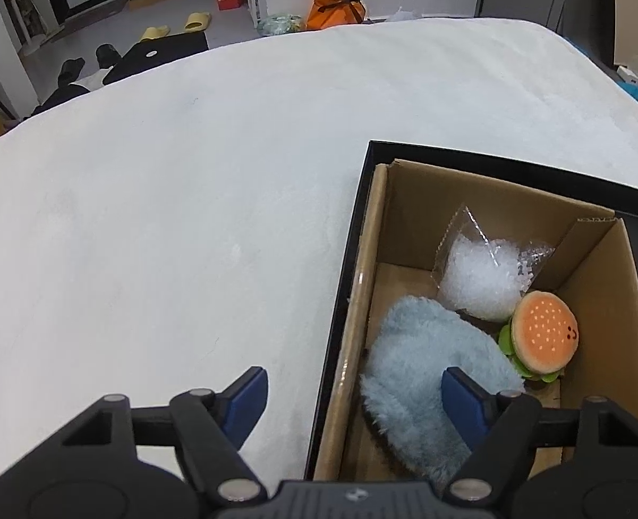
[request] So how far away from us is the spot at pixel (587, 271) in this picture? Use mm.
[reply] 196
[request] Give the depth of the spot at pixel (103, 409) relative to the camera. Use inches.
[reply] 3
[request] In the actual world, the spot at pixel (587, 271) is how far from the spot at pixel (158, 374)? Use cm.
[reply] 28
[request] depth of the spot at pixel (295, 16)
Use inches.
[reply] 45
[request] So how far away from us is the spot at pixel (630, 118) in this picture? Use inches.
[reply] 14
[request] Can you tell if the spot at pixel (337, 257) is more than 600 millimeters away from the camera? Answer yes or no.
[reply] No
